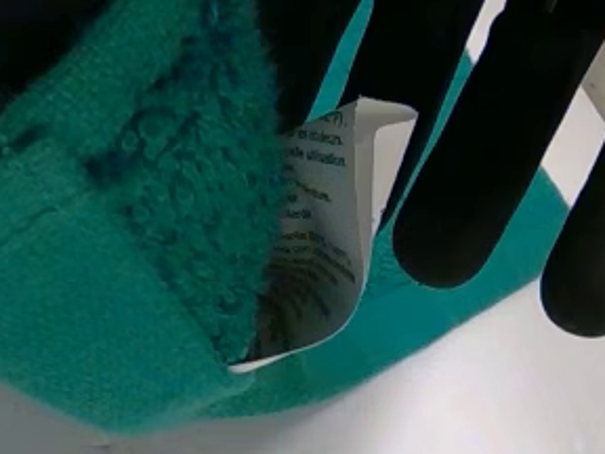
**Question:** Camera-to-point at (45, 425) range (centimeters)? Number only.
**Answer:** 15.2

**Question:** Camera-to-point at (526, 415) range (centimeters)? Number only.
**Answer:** 28.3

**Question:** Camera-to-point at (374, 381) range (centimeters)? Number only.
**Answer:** 23.1

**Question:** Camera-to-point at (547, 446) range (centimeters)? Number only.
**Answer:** 28.1

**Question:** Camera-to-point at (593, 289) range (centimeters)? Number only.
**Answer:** 11.7

